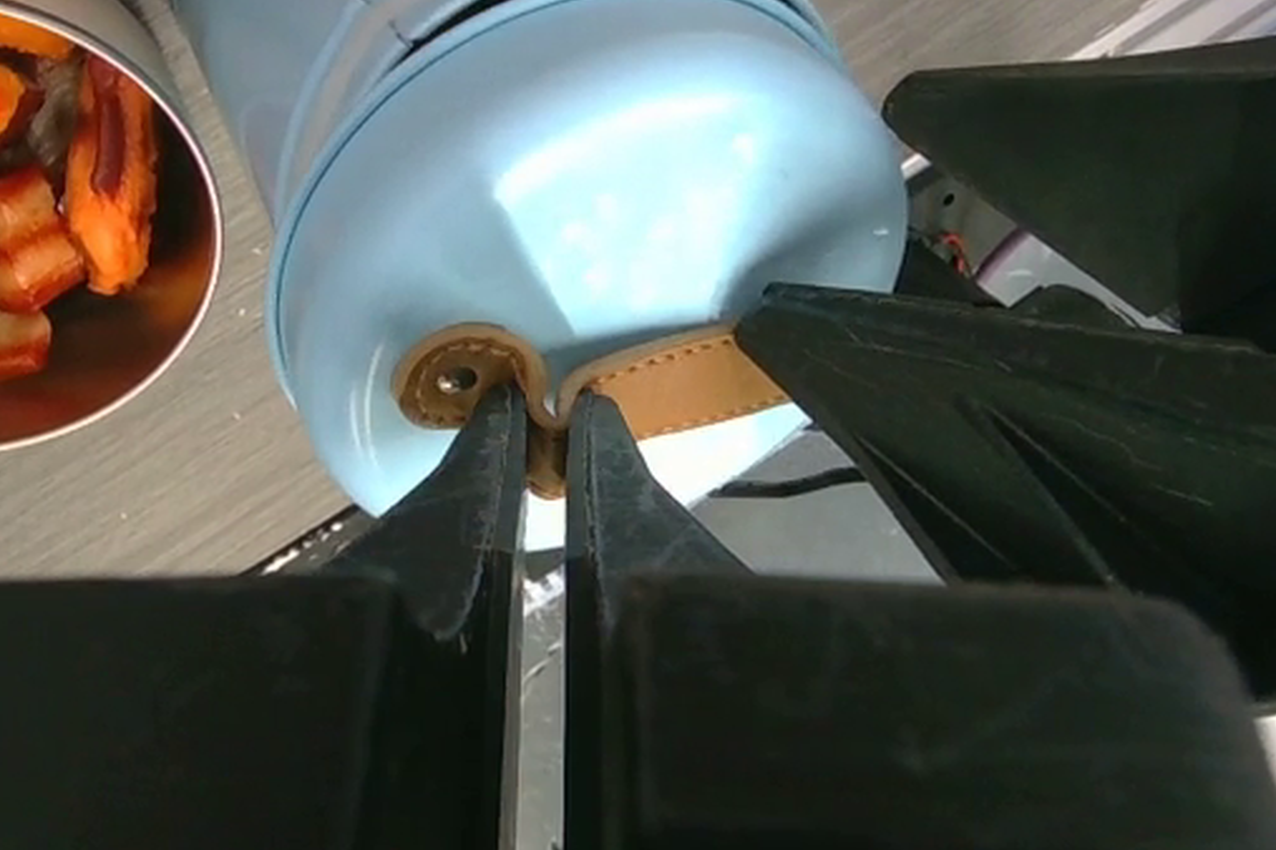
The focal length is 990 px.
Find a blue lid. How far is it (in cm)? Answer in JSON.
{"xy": [587, 174], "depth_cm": 13.1}
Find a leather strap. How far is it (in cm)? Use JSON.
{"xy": [688, 380], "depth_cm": 15.5}
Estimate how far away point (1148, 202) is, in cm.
18.7
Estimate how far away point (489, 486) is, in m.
0.103
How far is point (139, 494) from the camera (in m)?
0.353
